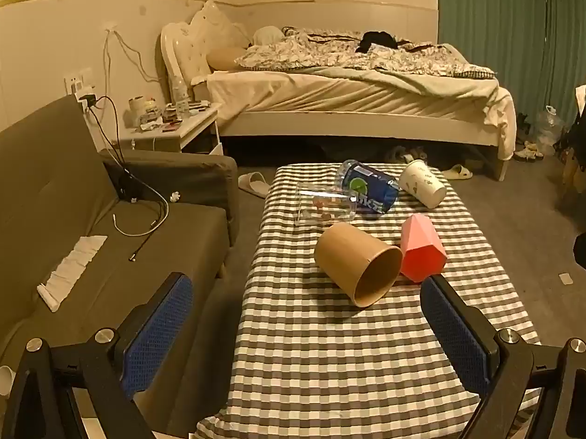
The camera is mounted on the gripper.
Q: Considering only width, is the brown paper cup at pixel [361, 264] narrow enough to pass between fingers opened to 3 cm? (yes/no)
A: No
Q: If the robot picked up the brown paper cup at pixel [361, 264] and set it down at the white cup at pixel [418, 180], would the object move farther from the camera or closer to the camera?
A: Farther
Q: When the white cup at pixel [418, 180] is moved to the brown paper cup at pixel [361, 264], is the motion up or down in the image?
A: Down
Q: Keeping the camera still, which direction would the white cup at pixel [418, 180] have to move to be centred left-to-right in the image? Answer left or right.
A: Left
